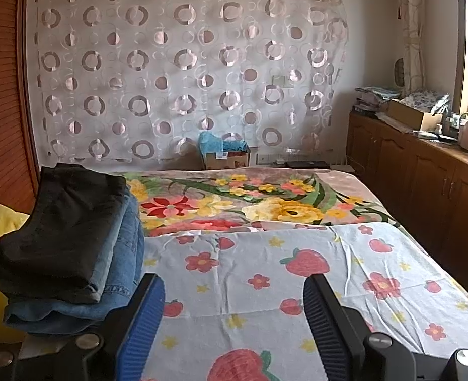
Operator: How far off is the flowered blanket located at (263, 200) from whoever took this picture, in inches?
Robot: 53.1 in
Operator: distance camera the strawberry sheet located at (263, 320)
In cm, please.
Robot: 38.5 cm
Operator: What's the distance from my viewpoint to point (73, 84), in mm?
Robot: 1857 mm
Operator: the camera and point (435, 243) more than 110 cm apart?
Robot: yes
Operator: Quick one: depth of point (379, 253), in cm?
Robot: 52.7 cm
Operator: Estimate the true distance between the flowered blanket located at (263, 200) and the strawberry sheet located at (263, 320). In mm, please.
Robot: 976 mm
